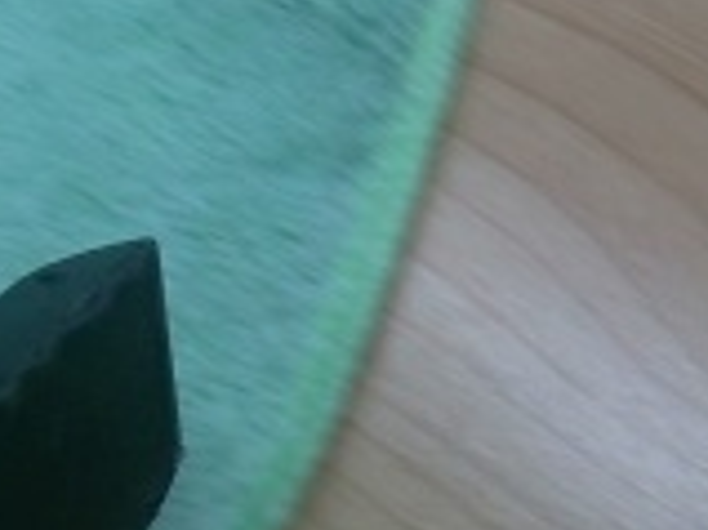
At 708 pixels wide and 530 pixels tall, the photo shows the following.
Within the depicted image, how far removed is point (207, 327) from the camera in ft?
0.426

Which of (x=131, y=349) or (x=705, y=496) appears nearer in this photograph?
(x=131, y=349)

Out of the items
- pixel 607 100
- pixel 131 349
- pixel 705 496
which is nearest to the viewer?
pixel 131 349

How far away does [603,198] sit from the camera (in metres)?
0.128

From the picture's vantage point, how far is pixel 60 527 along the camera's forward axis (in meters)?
0.076

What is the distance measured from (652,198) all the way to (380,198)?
0.037 m

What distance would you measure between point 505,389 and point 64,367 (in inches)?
2.34

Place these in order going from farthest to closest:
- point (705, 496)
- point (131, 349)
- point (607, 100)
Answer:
point (607, 100) → point (705, 496) → point (131, 349)

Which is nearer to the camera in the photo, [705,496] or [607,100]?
[705,496]

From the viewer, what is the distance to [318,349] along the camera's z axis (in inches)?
4.96

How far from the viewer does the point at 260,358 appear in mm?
127

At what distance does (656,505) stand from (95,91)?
0.097 meters

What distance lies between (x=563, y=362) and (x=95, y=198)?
0.223 ft

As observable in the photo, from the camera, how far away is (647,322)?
12.0cm

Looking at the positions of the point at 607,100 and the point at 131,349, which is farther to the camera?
the point at 607,100

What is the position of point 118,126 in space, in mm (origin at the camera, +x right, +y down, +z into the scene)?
(-33, -20, 145)

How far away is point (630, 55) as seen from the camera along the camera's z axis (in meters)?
0.136

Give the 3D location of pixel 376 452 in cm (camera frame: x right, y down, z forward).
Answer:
(0.3, 2.3, 12.0)

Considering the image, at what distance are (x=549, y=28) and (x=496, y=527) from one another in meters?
0.072

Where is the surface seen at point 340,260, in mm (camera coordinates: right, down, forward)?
(-1, -1, 130)

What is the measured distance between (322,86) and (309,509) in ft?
0.196

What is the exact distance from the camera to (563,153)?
0.431 feet

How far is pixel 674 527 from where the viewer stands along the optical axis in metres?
0.110
